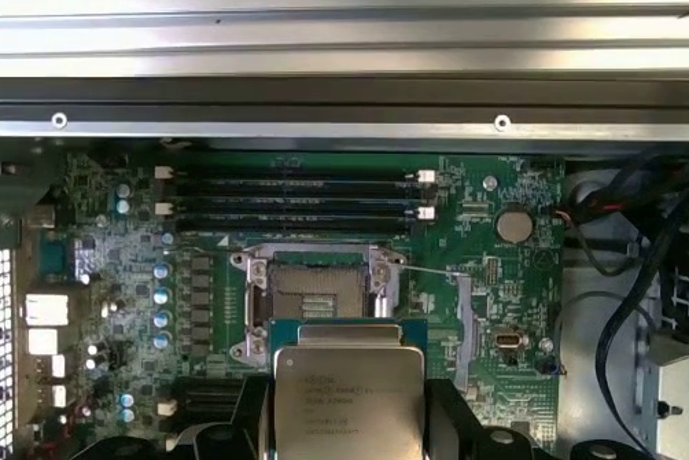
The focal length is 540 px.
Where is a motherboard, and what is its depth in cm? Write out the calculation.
Pixel: (179, 247)
Endpoints: (33, 289), (559, 308)
Size in pixels = sqrt((559 - 33)**2 + (308 - 289)**2) = 526 px
True size ~ 30.3 cm
Distance = focal length * true size / size in pixels = 540 * 30.3 / 526 = 31.1 cm
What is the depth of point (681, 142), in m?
0.166
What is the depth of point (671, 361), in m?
0.235
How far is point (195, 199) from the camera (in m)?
0.318
